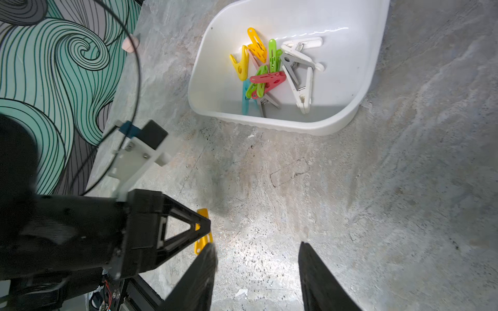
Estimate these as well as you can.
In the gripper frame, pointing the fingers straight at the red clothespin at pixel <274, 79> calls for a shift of 2.8 cm right and 6.4 cm up.
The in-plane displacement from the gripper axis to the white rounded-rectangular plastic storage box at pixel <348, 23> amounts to 11.8 cm right and 12.7 cm up.
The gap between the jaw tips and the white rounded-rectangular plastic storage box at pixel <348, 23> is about 26.7 cm.
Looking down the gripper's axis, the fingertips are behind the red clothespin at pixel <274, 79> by 21.1 cm.
